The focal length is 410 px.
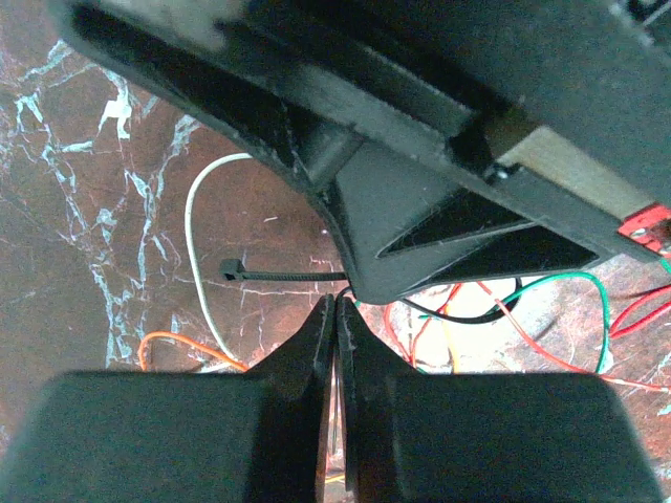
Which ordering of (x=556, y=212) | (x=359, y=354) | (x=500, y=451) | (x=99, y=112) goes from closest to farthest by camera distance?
(x=500, y=451)
(x=556, y=212)
(x=359, y=354)
(x=99, y=112)

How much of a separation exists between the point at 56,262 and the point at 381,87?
0.198 meters

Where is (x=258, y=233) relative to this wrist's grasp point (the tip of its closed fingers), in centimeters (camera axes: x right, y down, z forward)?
(-2.8, -2.7, 2.9)

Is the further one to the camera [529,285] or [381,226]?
[529,285]

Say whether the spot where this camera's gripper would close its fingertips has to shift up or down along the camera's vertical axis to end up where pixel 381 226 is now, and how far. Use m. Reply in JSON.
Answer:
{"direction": "up", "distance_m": 0.024}

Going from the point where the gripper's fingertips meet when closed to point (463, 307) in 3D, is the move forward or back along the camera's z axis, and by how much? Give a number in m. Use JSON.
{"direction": "forward", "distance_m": 0.034}

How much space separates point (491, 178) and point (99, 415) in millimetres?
50

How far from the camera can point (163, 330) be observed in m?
0.198

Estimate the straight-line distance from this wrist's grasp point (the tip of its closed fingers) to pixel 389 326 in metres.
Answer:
0.052

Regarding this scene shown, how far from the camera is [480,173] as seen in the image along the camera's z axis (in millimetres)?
57

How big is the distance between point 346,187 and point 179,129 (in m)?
0.111

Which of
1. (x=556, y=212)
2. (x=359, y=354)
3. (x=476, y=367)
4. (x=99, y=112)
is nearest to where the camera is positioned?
(x=556, y=212)

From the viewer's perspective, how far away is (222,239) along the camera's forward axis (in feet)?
0.592

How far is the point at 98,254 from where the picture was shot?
18.6 cm

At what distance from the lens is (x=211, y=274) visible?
18.6 centimetres

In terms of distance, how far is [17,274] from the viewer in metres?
0.192

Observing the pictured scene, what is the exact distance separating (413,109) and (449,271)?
0.246 ft

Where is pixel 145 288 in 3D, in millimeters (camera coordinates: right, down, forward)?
(-89, 17, 191)

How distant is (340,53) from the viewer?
0.042 m

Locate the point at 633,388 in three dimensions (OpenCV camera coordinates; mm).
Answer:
(141, 64, 192)

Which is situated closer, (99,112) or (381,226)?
(381,226)

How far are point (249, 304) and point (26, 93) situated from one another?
0.125m

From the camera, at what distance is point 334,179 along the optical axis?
3.22 inches

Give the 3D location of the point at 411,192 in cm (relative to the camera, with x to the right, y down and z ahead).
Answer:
(1.6, -1.3, 8.6)

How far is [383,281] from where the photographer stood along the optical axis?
124 millimetres

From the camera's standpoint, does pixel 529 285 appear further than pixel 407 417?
Yes

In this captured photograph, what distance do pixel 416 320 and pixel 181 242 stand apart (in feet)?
0.365
